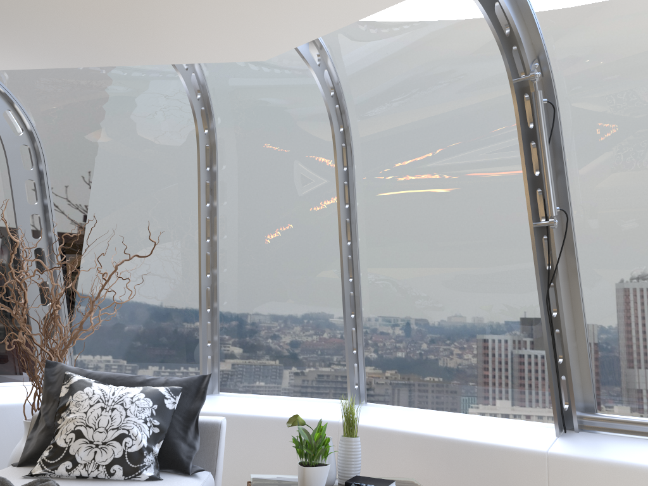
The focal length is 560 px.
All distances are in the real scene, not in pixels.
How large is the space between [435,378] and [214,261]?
205 centimetres

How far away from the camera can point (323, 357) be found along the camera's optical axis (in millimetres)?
4757

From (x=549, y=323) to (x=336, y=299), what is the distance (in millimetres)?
1805

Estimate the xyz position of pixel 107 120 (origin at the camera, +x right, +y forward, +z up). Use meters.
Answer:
(-1.83, 4.74, 1.04)

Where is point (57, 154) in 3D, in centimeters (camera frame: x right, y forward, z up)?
(-234, 493, 78)

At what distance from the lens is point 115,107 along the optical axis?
4.66 m

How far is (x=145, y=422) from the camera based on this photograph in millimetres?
2955

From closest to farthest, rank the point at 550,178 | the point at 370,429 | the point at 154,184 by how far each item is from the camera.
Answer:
the point at 550,178, the point at 370,429, the point at 154,184

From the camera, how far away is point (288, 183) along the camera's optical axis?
183 inches

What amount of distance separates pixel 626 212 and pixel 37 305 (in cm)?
461

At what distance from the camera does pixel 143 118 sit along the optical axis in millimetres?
4690

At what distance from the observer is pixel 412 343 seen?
436 centimetres

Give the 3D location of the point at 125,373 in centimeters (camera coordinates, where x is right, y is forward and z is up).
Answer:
(-178, 504, -117)

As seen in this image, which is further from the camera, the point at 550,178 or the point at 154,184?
the point at 154,184

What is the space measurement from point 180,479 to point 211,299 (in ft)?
6.73

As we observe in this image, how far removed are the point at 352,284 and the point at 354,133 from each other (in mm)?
1210

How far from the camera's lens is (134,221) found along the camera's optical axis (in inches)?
192

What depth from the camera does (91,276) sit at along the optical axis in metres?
5.00

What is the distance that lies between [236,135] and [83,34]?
60.4 inches

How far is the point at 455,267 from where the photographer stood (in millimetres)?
4063

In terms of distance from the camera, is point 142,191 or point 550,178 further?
point 142,191

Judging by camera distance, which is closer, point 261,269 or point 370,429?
point 370,429

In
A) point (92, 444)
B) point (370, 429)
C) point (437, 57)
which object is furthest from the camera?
point (370, 429)
